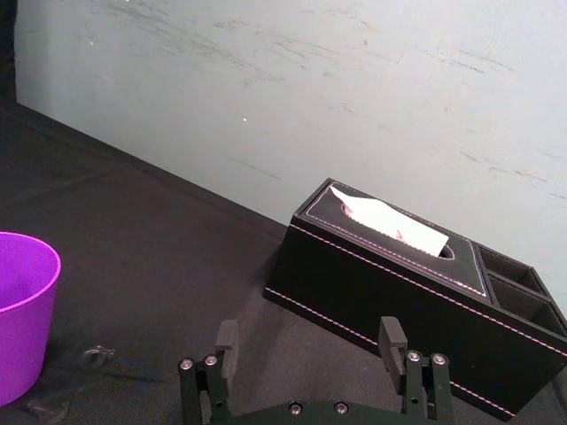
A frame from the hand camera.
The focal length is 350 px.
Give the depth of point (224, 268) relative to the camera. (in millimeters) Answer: 357
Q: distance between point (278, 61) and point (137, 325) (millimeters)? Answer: 546
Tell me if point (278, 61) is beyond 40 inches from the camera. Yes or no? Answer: No
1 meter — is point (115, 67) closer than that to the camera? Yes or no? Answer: Yes
